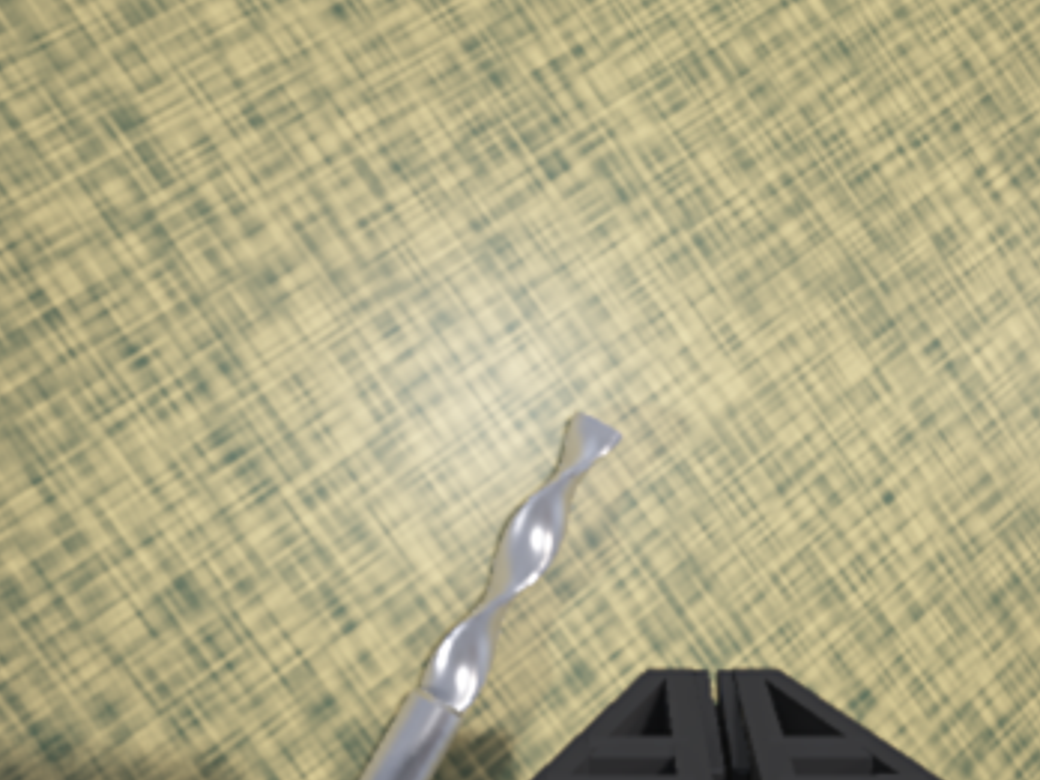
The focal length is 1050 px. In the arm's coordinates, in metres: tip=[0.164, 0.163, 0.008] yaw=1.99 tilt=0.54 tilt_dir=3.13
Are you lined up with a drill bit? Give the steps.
Drill bit: at (431, 718)
Where the gripper would land: (546, 638)
Gap right in the picture: about -0.020 m
Gap up in the picture: about -0.012 m
Picture right, in the arm's axes = (cos(yaw), sin(yaw)) = (cos(1.99), sin(1.99)) = (-0.407, 0.913)
Picture up, in the arm's axes = (-sin(yaw), cos(yaw)) = (-0.913, -0.407)
Move = gap right * picture right + gap up * picture up = -0.020 * (-0.407, 0.913) + (-0.012) * (-0.913, -0.407) = (0.019, -0.013) m
New position = tip + move = (0.164, 0.163) + (0.019, -0.013) = (0.183, 0.150) m
Distance to move = sqrt(0.019^2 + (-0.013)^2) = 0.023 m
Lined up (within 0.02 m)? 0.023 >= 0.02, so no
